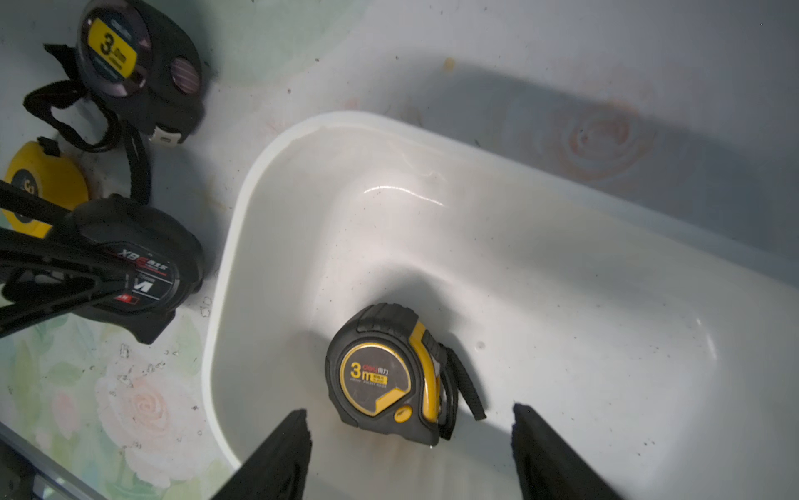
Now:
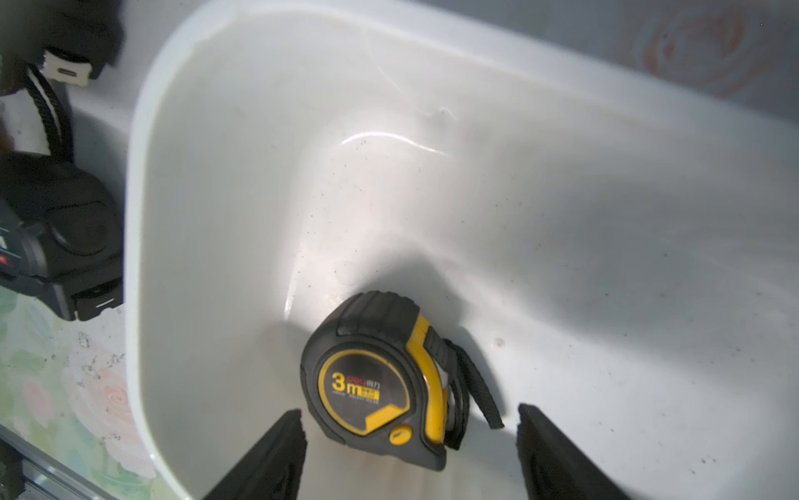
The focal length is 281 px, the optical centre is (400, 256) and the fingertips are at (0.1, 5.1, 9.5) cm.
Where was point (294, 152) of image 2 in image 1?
[330, 198]
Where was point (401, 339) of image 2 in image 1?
[405, 334]
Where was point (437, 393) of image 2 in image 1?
[432, 379]
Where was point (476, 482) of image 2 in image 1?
[465, 470]
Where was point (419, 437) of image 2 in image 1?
[418, 415]
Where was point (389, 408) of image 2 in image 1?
[394, 391]
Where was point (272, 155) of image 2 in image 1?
[316, 201]
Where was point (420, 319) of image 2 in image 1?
[418, 324]
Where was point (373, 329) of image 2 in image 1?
[385, 326]
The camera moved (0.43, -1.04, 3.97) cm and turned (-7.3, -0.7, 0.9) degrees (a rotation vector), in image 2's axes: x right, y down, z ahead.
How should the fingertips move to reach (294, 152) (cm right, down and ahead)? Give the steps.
Same point in image 1: (330, 198)
Lens distortion: small
Without the rotation = (330, 198) rotated by (7.3, 0.7, -0.9) degrees = (330, 161)
Parallax in x = 330 - 294 = 36 px
Pixels from centre = 330 - 400 = -70 px
Depth = (focal length · move right - pixels from centre · move ahead) / parallax = (281 · 0.43 - (-70) · 3.97) / 36 = (120.83 - (-277.9)) / 36 = 398.73 / 36 = 11.1 cm
Right of the camera ≈ -4.2 cm
Down from the camera ≈ -3.8 cm
Offset = (right, down, depth) - fingertips = (-4.2, -3.8, 11.1) - (0.1, 5.1, 9.5) = (-4.3, -8.9, 1.6) cm
Between the fingers? no
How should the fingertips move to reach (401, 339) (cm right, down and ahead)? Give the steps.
Same point in image 1: (405, 334)
Lens distortion: small
Without the rotation = (405, 334) rotated by (7.3, 0.7, -0.9) degrees = (409, 296)
Parallax in y = 296 - 339 = -43 px
Pixels from centre = 296 - 256 = 40 px
Depth = (focal length · move down - pixels from centre · move ahead) / parallax = (281 · (-1.04) - 40 · 3.97) / (-43) = (-292.24 - 158.8) / (-43) = -451.04 / (-43) = 10.5 cm
Right of the camera ≈ 0.0 cm
Down from the camera ≈ 2.9 cm
Offset = (right, down, depth) - fingertips = (0.0, 2.9, 10.5) - (0.1, 5.1, 9.5) = (-0.1, -2.2, 1.0) cm
Between the fingers? no
